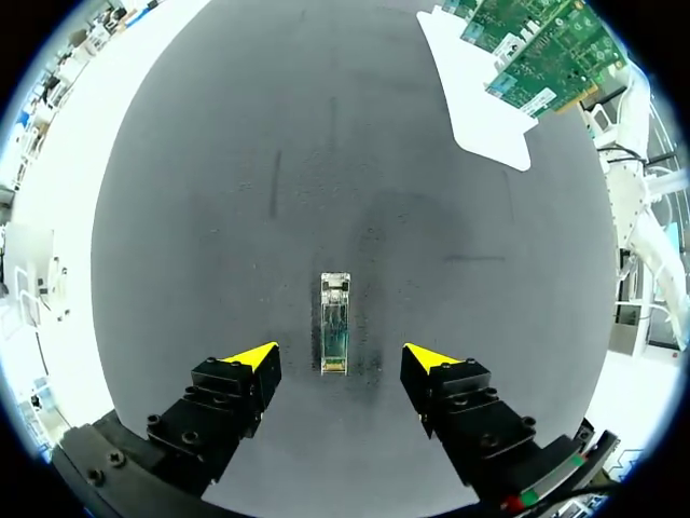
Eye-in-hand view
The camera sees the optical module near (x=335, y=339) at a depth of 117 millimetres.
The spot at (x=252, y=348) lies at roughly 116 millimetres from the camera.
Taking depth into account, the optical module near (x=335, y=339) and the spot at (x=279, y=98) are 160 millimetres apart.
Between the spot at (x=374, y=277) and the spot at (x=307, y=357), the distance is 59 millimetres.
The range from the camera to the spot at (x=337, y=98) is 126 millimetres.
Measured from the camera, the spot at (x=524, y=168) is 135 millimetres away.
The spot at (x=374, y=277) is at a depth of 124 millimetres.
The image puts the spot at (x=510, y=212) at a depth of 135 millimetres.
